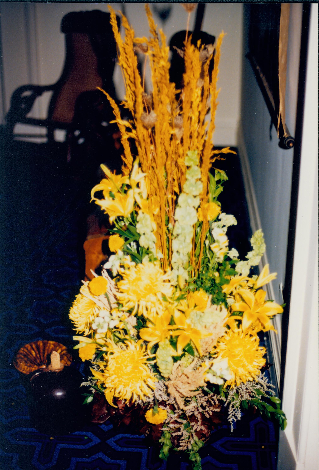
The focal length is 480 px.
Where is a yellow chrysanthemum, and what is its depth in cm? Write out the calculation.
Pixel: (126, 372)
Endpoints: (125, 341), (129, 401)
Apparent span = sqrt((129 - 125)^2 + (401 - 341)^2) = 60 px
True span: about 12.8 cm
Depth = focal length * true span / apparent span = 480 * 12.8 / 60 = 102.4 cm
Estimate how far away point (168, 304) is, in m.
1.02
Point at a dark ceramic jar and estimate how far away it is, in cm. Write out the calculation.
Pixel: (56, 401)
Endpoints: (47, 369), (64, 433)
Apparent span = sqrt((64 - 47)^2 + (433 - 369)^2) = 66 px
True span: about 18.4 cm
Depth = focal length * true span / apparent span = 480 * 18.4 / 66 = 133.8 cm
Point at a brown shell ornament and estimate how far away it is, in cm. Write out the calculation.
Pixel: (39, 355)
Endpoints: (14, 361), (66, 350)
Apparent span = sqrt((66 - 14)^2 + (361 - 350)^2) = 53 px
True span: about 16.6 cm
Depth = focal length * true span / apparent span = 480 * 16.6 / 53 = 150.3 cm
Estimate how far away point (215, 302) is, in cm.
109.6
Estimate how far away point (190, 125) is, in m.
0.96
